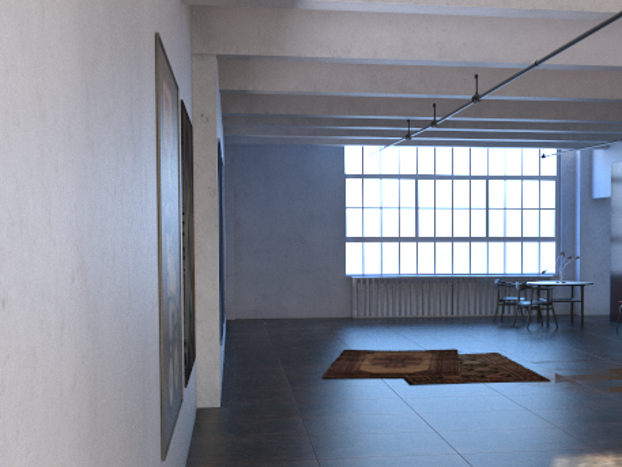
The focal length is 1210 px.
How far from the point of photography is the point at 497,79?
1519 centimetres

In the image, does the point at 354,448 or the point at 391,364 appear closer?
the point at 354,448

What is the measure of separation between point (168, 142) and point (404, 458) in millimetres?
3406

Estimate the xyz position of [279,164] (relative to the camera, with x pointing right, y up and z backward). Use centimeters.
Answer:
(-62, 141, -2523)

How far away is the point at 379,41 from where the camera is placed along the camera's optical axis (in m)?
12.2

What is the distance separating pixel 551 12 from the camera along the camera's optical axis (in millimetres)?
9499

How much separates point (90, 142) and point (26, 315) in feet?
3.65

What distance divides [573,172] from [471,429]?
52.7 feet

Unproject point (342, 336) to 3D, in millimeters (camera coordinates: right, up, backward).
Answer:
(528, -1745, -20403)

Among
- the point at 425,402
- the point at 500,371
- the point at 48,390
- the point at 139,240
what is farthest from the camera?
the point at 500,371

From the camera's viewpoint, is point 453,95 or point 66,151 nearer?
point 66,151

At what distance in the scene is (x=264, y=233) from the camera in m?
25.2

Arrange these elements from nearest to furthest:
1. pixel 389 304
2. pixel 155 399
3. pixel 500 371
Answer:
pixel 155 399 < pixel 500 371 < pixel 389 304

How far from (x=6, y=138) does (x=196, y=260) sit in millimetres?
10141

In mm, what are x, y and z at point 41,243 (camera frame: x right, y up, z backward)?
(-509, -21, -2408)

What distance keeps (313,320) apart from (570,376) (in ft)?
34.9

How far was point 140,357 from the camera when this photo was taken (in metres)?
4.87

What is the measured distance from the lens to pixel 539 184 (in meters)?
25.7

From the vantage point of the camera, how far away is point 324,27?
39.9 ft

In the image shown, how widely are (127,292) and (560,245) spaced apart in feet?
72.9

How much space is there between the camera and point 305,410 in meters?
11.8

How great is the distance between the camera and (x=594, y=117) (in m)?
18.1

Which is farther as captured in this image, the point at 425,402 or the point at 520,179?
the point at 520,179
